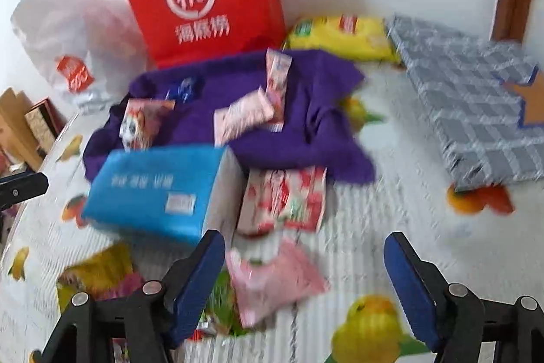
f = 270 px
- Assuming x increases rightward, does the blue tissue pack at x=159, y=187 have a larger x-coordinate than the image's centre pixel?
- no
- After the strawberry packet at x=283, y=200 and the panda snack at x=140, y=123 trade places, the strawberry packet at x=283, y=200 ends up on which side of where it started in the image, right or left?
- left
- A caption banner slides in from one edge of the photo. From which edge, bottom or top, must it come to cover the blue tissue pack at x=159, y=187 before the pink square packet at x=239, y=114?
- bottom
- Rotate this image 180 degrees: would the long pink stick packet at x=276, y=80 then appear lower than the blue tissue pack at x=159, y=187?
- yes
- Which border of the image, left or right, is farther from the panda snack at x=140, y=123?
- right
